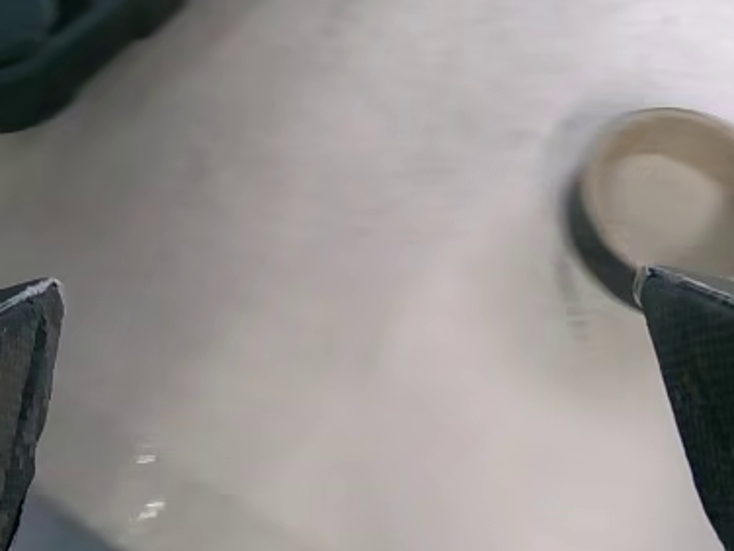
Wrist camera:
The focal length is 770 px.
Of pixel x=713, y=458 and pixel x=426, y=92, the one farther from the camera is pixel x=426, y=92.
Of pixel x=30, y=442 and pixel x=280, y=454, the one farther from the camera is pixel x=280, y=454.
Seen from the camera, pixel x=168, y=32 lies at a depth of 20.7 cm.
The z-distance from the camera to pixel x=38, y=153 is 19.3 cm.
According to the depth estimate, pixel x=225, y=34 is 20.8 cm from the camera.
